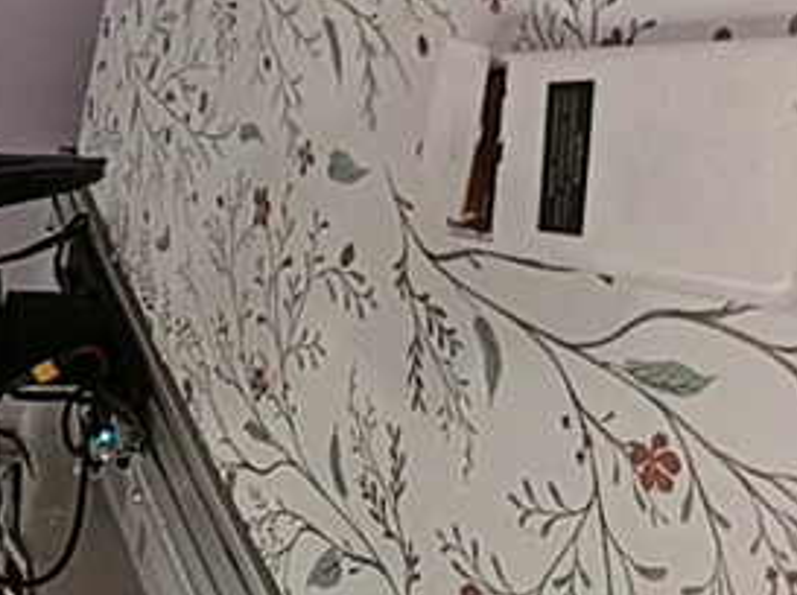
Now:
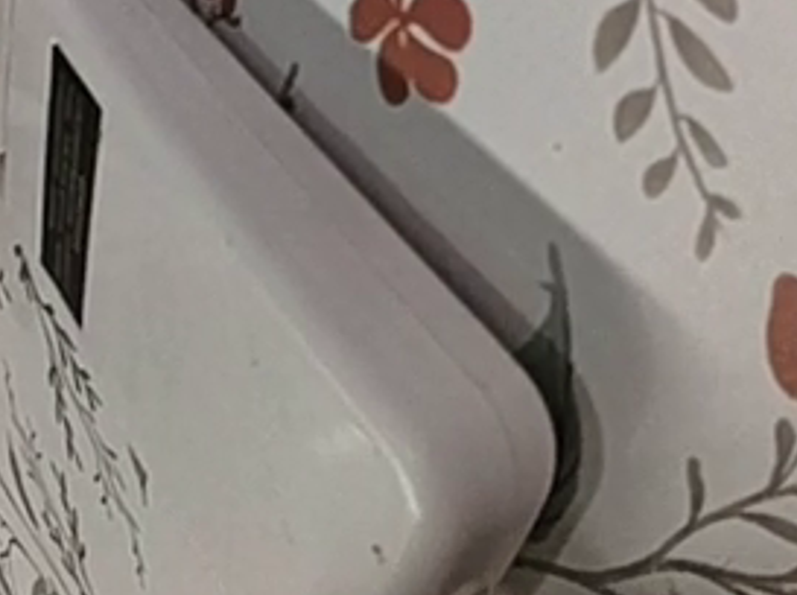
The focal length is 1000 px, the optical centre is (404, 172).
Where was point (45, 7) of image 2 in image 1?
[521, 64]
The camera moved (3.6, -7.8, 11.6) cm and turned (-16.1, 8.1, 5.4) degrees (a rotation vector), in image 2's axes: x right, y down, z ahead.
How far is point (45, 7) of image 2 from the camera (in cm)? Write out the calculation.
Match in image 1: (521, 64)
Lens distortion: too large to triangulate
Estimated depth ≈ 12.4 cm
